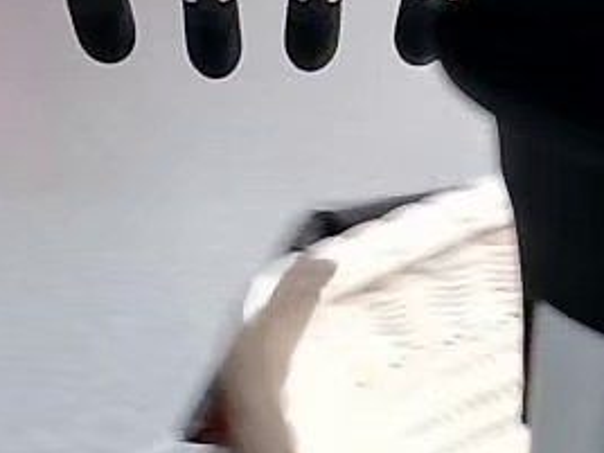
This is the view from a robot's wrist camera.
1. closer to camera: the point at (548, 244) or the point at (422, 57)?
the point at (548, 244)
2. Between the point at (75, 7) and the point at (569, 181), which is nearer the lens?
the point at (569, 181)
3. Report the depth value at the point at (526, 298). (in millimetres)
approximately 82 mm
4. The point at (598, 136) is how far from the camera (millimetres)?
approximately 62 mm
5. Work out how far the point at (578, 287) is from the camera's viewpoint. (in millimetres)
approximately 74 mm
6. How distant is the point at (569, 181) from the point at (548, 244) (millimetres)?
approximately 9 mm
